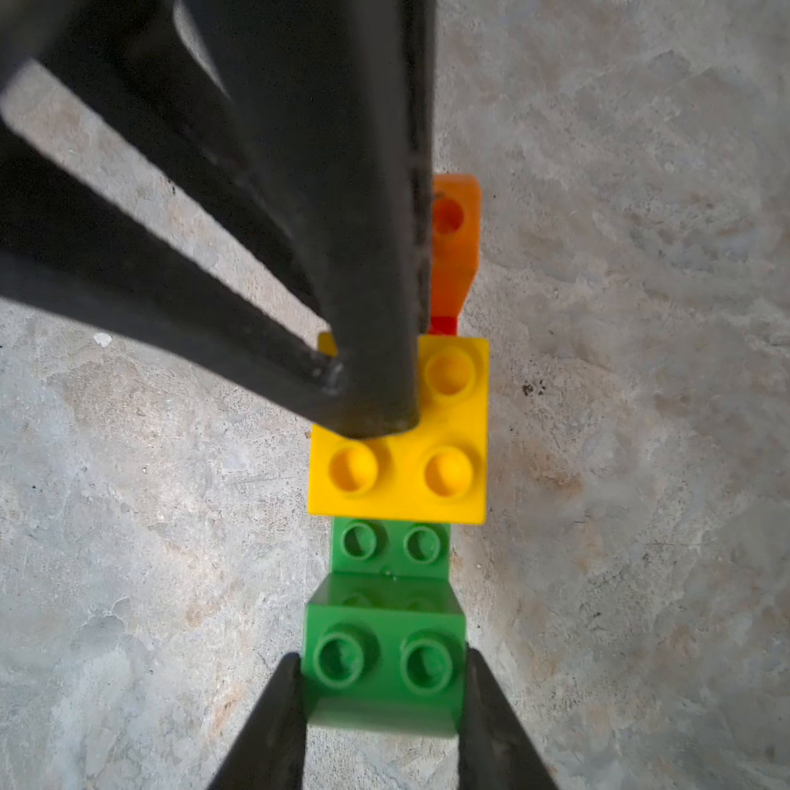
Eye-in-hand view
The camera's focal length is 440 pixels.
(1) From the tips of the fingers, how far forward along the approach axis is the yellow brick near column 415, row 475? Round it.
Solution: 0.01 m
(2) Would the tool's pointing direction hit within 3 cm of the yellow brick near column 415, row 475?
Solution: no
